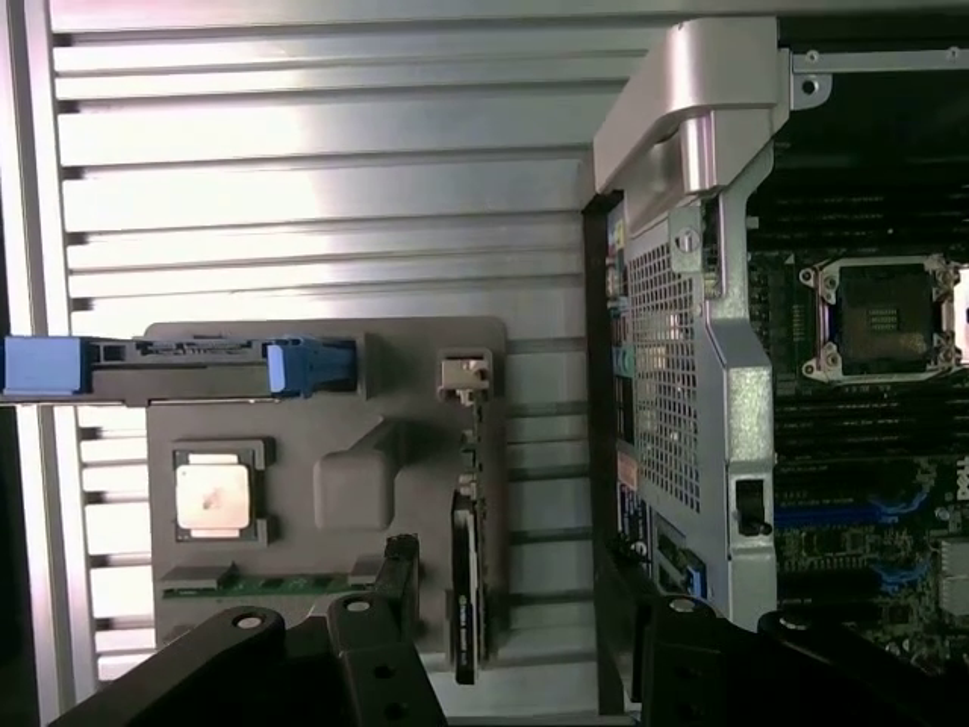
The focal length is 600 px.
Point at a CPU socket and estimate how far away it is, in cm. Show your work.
Position in the image: (886, 309)
Opposite edges: (816, 321), (954, 317)
Span in the image = √((954 - 816)² + (321 - 317)²) = 138 px
Physical span ≈ 8.3 cm
Distance = focal length × physical span / span in the image = 600 × 8.3 / 138 = 36.1 cm
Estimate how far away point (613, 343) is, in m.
0.345
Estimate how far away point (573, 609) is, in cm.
37.6
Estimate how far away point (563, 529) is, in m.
0.374
